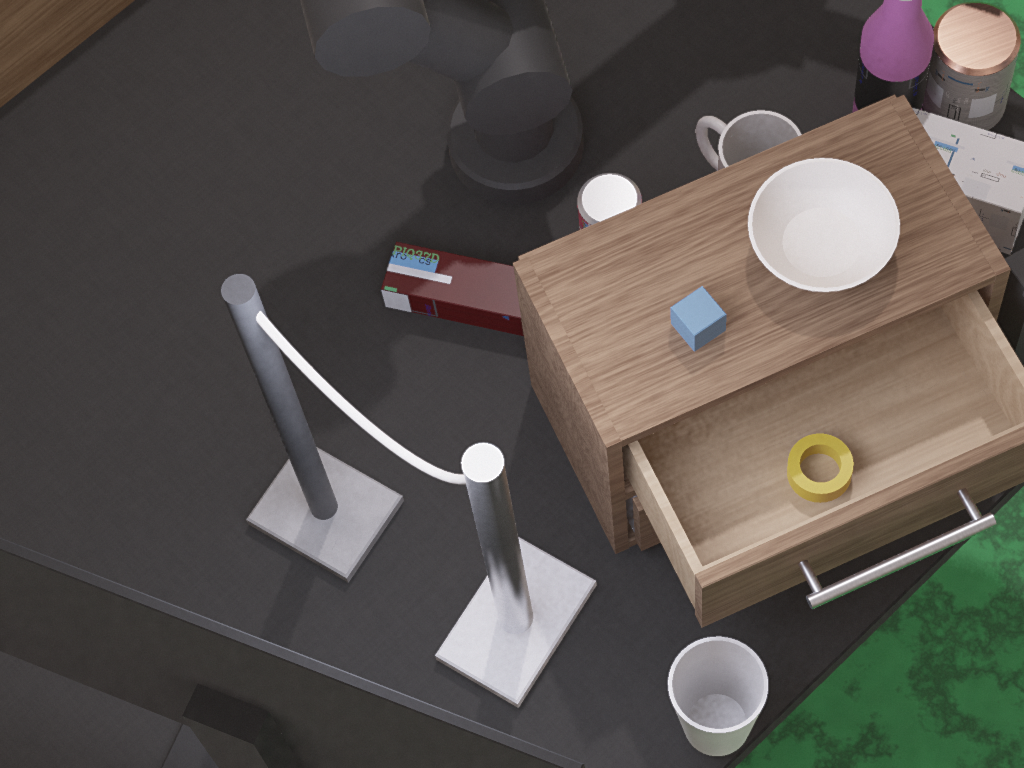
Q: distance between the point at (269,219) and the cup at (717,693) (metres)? 0.59 m
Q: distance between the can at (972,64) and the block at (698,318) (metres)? 0.41 m
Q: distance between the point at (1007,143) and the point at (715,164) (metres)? 0.25 m
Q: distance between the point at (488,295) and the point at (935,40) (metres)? 0.44 m
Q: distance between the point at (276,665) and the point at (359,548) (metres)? 0.46 m
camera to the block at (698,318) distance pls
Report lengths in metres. 1.74 m
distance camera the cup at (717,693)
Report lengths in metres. 1.89 m
